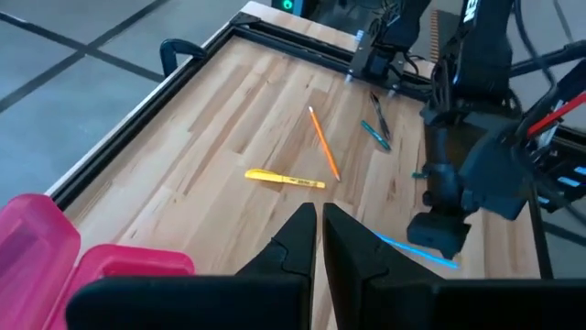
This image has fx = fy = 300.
Query: Estimate the real-world distance between the spot at (273, 208) and the spot at (157, 182). Answer in a sentence.
Result: The actual distance between the spot at (273, 208) and the spot at (157, 182) is close to 19.2 cm.
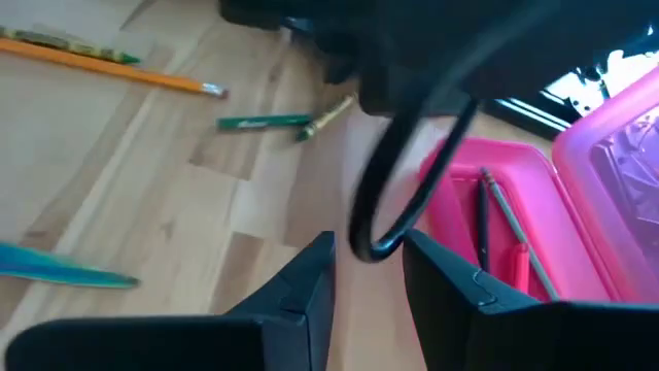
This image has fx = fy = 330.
Query: Estimate the real-world distance between the spot at (108, 309) and the spot at (341, 189). Answer in a sentence.
Result: The actual distance between the spot at (108, 309) and the spot at (341, 189) is close to 16.8 cm.
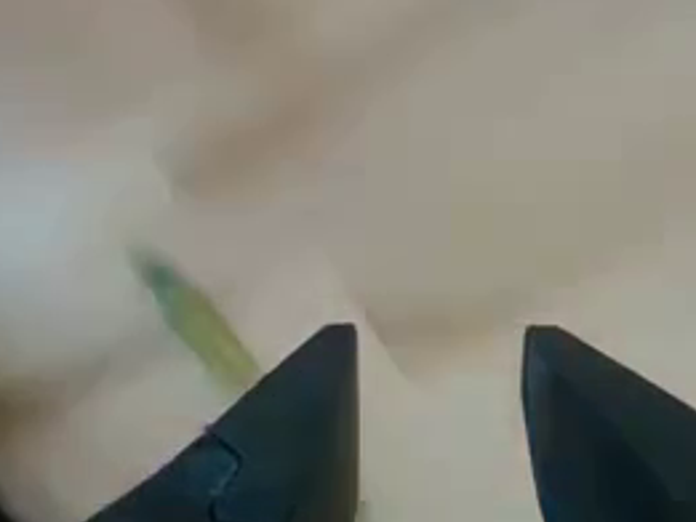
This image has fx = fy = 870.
Query: Estimate the real-world distance between the spot at (470, 17) and the spot at (406, 94). Answer in a sentence.
Result: The actual distance between the spot at (470, 17) and the spot at (406, 94) is close to 2.5 cm.
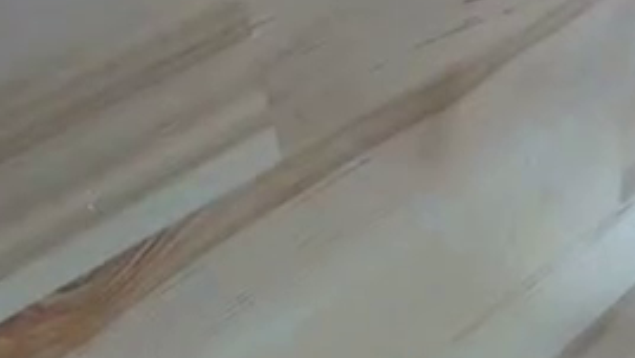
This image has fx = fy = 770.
Query: Estimate the real-world distance between the spot at (79, 79) and the spot at (472, 235). Answer in a sentence.
Result: The actual distance between the spot at (79, 79) and the spot at (472, 235) is close to 14.2 cm.
